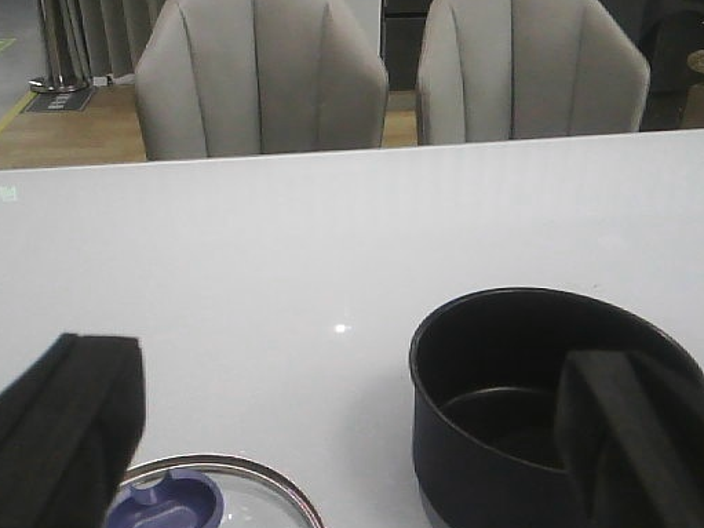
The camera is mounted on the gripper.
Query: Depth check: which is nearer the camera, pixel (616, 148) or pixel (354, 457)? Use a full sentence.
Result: Weighing pixel (616, 148) against pixel (354, 457) for camera distance, the nearer is pixel (354, 457).
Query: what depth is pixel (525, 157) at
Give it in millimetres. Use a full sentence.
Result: The depth of pixel (525, 157) is 927 millimetres.
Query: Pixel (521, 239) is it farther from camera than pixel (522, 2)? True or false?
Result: False.
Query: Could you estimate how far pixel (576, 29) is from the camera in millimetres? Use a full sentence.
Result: Pixel (576, 29) has a depth from the camera of 1365 millimetres.
